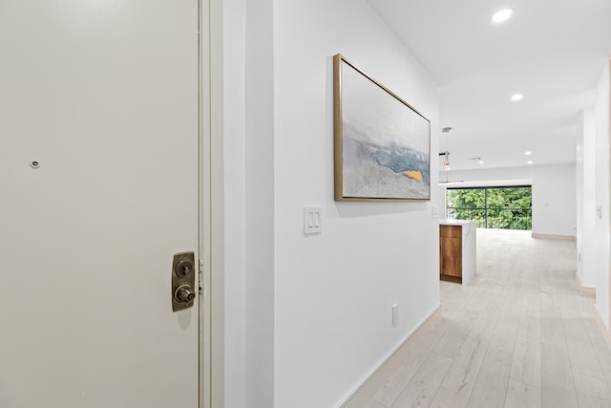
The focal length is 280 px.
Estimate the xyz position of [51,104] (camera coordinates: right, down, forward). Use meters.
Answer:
(-0.62, -0.24, 0.69)

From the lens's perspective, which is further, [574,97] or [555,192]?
[555,192]

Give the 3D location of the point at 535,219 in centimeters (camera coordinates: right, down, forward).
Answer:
(790, 53, 971)

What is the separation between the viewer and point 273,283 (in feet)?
3.46

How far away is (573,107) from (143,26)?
4.81 meters

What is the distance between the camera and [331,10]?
139 cm

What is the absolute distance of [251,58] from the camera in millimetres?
1120

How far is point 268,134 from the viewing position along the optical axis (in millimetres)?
1067

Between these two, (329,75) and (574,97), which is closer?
(329,75)

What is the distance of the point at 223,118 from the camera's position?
1053mm

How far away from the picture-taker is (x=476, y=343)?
2354 mm

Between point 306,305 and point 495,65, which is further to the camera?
point 495,65

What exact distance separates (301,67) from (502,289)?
4.17m

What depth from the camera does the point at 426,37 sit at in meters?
2.06

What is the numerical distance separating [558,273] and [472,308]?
277 cm

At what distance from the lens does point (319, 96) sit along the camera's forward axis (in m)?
1.29

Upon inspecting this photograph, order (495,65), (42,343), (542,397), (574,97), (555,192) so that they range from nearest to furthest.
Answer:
(42,343), (542,397), (495,65), (574,97), (555,192)

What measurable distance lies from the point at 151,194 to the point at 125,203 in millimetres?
73

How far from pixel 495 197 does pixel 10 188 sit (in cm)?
1499

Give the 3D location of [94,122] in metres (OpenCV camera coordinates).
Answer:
(-0.56, -0.22, 0.75)

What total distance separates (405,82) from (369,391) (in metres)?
2.13

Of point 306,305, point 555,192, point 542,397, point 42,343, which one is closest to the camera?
point 42,343

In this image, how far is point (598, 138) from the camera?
2.88m
